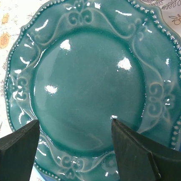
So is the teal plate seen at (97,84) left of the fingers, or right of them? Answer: Right.
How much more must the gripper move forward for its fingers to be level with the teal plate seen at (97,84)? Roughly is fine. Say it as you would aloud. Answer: Four centimetres.
